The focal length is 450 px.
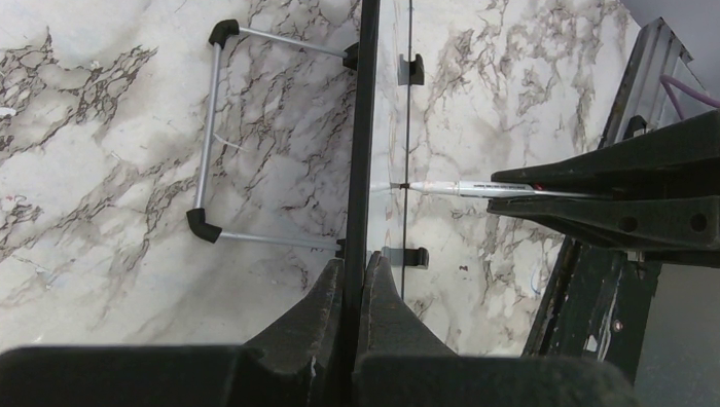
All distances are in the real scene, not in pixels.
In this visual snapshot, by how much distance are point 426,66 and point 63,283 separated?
0.33 meters

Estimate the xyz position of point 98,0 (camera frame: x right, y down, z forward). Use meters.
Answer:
(-0.166, -0.129, 0.288)

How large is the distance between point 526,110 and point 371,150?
0.39m

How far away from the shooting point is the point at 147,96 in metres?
0.29

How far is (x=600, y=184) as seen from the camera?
0.23 metres

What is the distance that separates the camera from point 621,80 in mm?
579

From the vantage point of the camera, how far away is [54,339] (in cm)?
23.8

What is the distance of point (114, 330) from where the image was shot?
0.25 meters

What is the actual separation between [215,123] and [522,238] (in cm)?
29.2

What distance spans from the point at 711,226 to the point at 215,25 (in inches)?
12.42

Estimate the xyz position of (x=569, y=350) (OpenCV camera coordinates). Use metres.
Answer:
(0.201, 0.141, 0.413)

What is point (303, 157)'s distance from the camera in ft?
1.08

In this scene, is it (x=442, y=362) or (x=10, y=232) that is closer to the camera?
(x=442, y=362)

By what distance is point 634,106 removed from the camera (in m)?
0.57

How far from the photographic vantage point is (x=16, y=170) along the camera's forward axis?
0.25m

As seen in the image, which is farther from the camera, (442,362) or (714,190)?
(714,190)

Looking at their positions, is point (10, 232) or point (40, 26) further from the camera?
point (40, 26)
